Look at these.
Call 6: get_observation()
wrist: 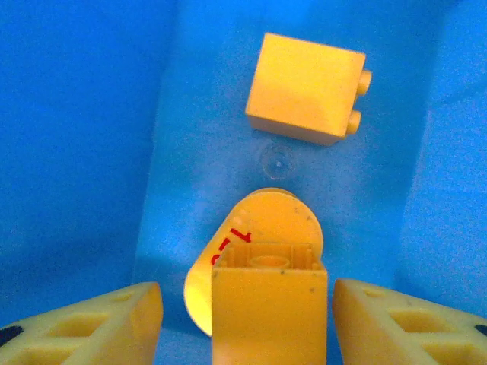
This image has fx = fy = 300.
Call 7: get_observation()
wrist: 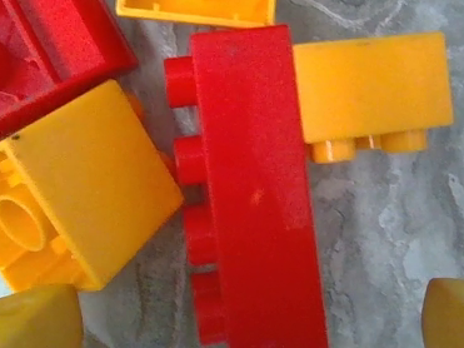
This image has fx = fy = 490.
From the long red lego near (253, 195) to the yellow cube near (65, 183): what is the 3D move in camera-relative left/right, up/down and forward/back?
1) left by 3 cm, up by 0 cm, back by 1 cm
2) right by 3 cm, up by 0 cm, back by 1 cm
1
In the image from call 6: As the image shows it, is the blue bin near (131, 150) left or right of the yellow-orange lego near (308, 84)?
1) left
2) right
1
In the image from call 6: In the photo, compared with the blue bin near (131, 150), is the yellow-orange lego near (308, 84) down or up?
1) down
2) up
2
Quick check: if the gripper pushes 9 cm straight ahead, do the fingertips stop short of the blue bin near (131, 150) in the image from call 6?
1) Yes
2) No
2
